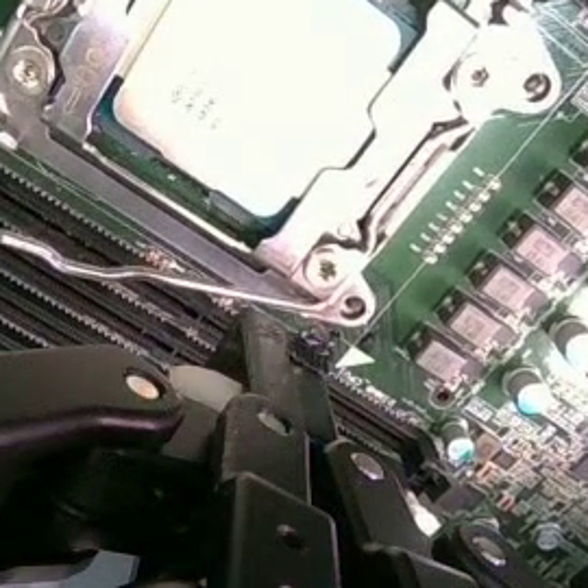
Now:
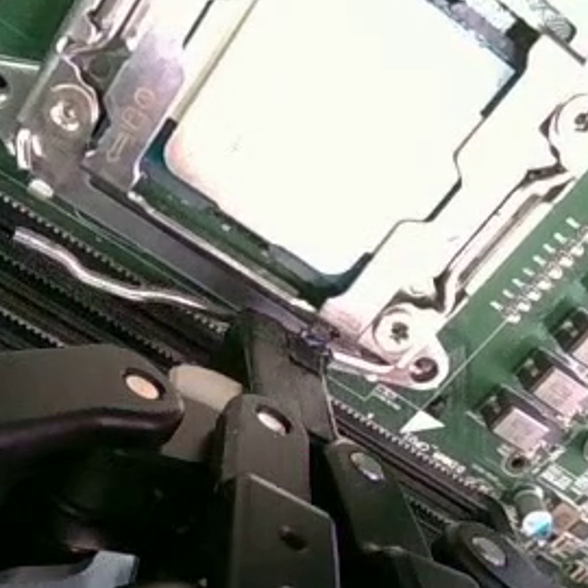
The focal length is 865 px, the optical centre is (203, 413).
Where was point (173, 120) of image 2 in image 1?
[120, 77]
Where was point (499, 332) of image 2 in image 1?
[419, 272]
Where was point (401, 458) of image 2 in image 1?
[337, 391]
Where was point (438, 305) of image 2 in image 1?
[362, 246]
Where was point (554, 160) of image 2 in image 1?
[456, 113]
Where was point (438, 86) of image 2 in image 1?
[350, 45]
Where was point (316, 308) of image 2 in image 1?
[252, 249]
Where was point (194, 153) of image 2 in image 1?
[140, 106]
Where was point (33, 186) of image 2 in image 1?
out of view
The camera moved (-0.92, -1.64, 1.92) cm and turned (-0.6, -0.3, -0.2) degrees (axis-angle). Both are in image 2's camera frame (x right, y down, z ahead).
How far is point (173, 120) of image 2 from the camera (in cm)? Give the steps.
In image 1: (120, 77)
Lens distortion: small
Corrected for the turn = (120, 77) rotated by (0.6, 0.3, 0.2) degrees = (125, 66)
Parallax in y = 66 - 120 = -54 px
Pixels from centre = 66 - 413 = -347 px
Depth = (focal length * move down - pixels from centre * move ahead) / parallax = (865 * (-1.64) - (-347) * 1.92) / (-54) = (-1418.6 - (-666.24)) / (-54) = -752.36 / (-54) = 13.9 cm
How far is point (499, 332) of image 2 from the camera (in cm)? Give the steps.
In image 1: (419, 272)
Lens distortion: small
Corrected for the turn = (419, 272) rotated by (0.6, 0.3, 0.2) degrees = (425, 263)
Parallax in x = 425 - 499 = -74 px
Pixels from centre = 425 - 203 = 222 px
Depth = (focal length * move right - pixels from centre * move ahead) / parallax = (865 * (-0.92) - 222 * 1.92) / (-74) = (-795.8 - 426.24) / (-74) = -1222.04 / (-74) = 16.5 cm
